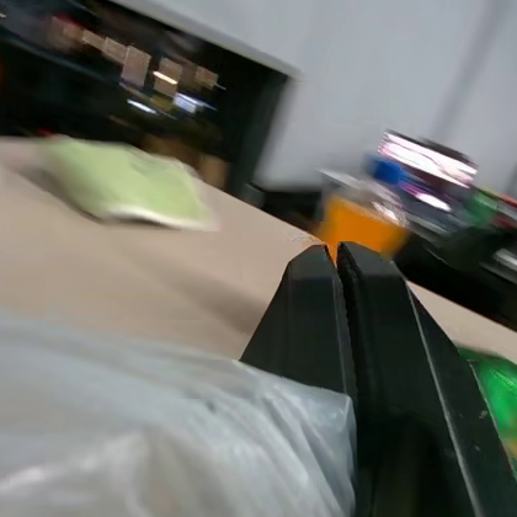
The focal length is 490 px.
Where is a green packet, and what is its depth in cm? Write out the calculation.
Pixel: (116, 181)
Opposite edges: (52, 174), (199, 192)
Size in pixels = sqrt((199 - 52)^2 + (192 - 174)^2) = 148 px
True size ≈ 16.7 cm
Distance = focal length * true size / size in pixels = 490 * 16.7 / 148 = 55.3 cm
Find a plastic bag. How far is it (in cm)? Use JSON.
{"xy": [26, 417], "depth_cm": 6.0}
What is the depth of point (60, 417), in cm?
6.0
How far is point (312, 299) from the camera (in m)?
0.07
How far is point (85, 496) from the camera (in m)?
0.05
